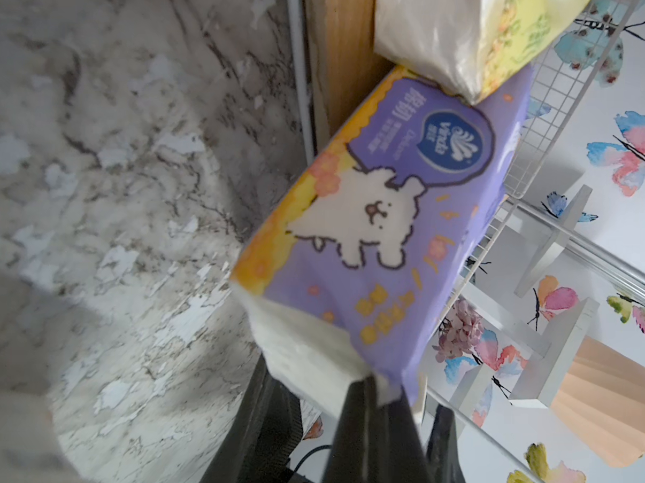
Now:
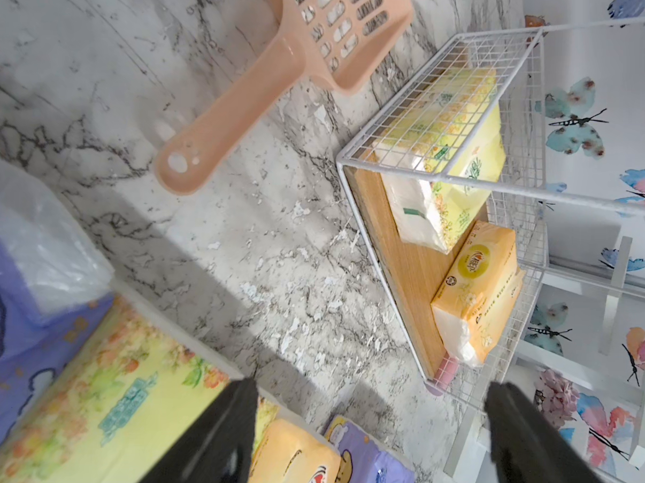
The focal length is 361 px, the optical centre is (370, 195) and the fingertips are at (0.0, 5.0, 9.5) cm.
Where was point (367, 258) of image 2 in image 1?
[288, 66]
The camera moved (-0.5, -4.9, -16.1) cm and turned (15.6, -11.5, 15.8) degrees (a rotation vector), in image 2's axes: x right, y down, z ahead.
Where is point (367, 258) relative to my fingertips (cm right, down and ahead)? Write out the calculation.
Same point in image 1: (288, 66)
Lens distortion: small, but non-square pixels can throw off triangulation
Estimated depth ≈ 29.7 cm
Right of the camera ≈ -0.3 cm
Down from the camera ≈ 4.9 cm
Offset = (right, down, depth) − fingertips = (-0.3, 4.9, 29.7) − (0.0, 5.0, 9.5) = (-0.3, -0.1, 20.2) cm
Between the fingers? no
